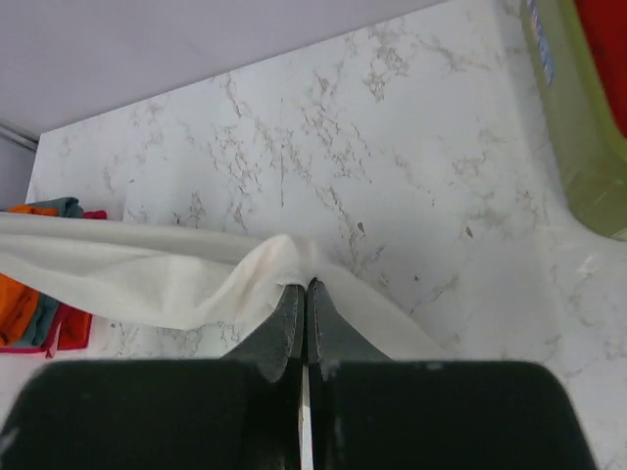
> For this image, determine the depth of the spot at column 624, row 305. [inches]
~14.4 inches
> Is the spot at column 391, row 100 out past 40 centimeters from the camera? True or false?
true
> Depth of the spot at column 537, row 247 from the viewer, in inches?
~16.0 inches
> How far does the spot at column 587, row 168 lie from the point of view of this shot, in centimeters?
~31.6 centimeters
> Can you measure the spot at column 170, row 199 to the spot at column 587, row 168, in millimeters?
~556 millimeters
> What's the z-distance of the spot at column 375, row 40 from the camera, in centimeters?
~56.4 centimeters
